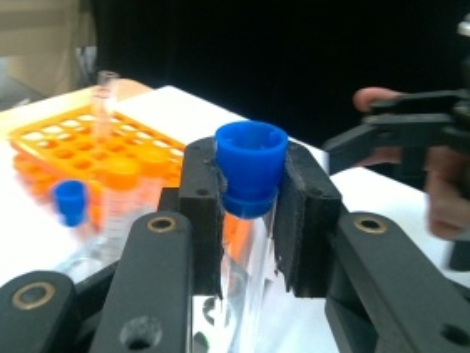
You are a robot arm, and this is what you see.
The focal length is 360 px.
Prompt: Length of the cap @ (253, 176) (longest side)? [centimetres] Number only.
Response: 3.0

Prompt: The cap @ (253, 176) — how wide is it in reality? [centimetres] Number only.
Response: 1.7

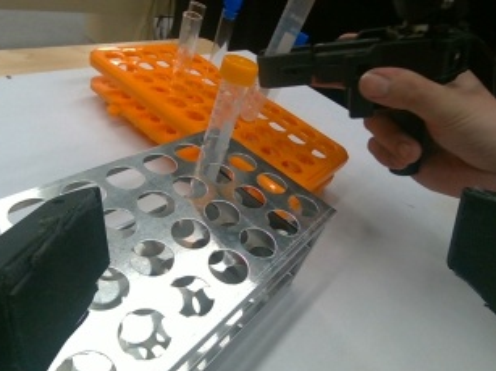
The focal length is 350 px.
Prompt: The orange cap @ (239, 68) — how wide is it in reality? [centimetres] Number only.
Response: 2.0

